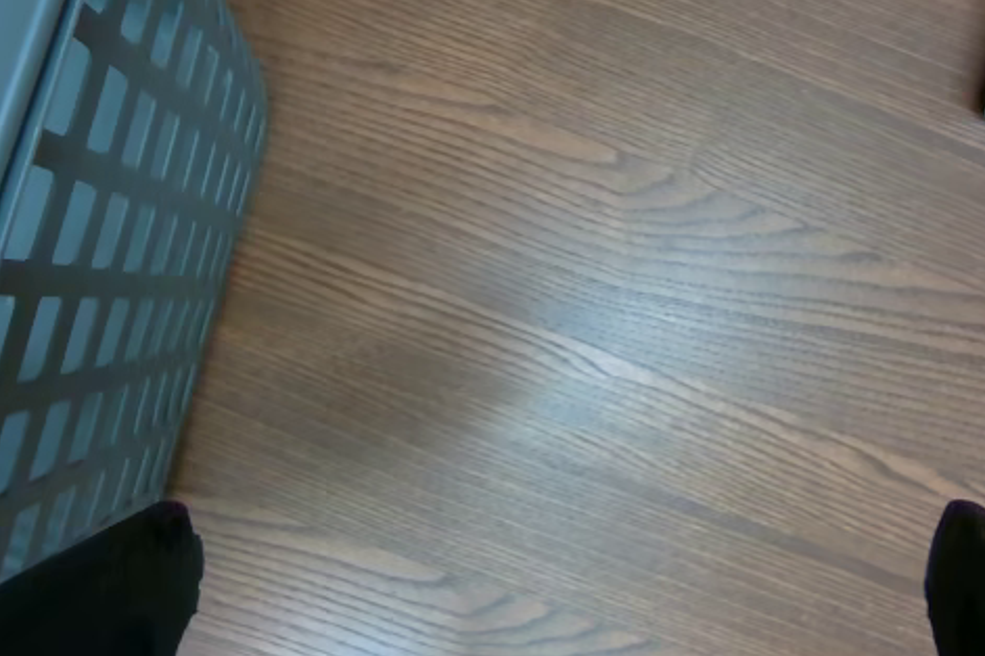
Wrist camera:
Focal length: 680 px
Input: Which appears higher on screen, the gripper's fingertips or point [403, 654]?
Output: The gripper's fingertips.
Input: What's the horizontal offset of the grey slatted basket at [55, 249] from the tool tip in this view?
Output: 13.9 cm to the left.
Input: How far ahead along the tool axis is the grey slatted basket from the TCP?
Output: 11.3 cm.
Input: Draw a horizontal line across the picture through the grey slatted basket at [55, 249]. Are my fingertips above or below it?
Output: Below.
